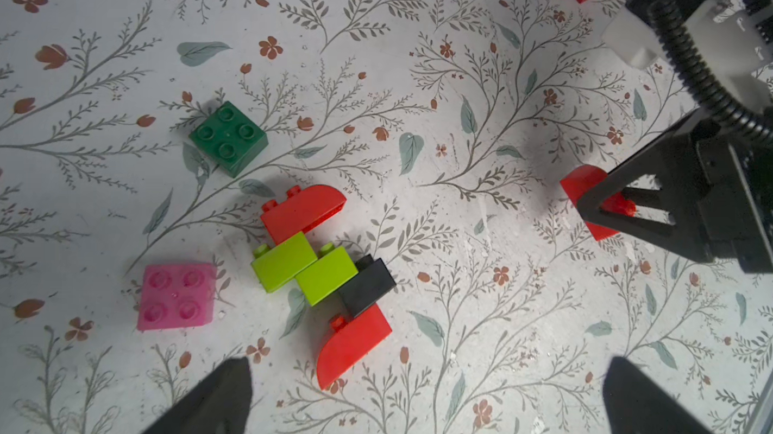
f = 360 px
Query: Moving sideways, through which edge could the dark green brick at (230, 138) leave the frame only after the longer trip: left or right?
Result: right
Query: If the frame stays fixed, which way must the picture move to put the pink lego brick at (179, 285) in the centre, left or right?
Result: right
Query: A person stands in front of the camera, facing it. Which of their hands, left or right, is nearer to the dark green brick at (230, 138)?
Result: right
